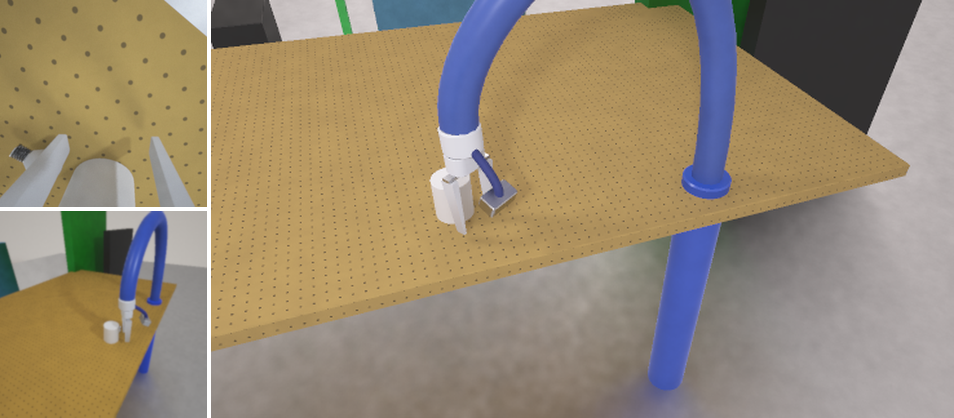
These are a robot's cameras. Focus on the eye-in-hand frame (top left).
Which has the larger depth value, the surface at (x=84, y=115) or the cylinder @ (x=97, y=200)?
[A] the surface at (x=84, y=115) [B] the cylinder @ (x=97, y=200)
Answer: [A] the surface at (x=84, y=115)
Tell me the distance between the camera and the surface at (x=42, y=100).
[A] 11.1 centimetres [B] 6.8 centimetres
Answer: [A] 11.1 centimetres
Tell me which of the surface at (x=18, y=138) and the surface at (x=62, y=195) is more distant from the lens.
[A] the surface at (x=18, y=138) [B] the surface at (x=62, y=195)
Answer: [B] the surface at (x=62, y=195)
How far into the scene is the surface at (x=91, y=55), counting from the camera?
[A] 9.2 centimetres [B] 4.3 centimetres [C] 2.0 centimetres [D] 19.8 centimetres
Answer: [A] 9.2 centimetres
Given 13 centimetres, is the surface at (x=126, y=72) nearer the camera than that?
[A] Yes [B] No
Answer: [A] Yes
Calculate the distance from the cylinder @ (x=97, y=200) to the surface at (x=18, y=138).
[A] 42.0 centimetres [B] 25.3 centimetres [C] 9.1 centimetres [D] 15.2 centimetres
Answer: [C] 9.1 centimetres
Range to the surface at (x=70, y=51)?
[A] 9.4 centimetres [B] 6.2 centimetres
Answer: [A] 9.4 centimetres
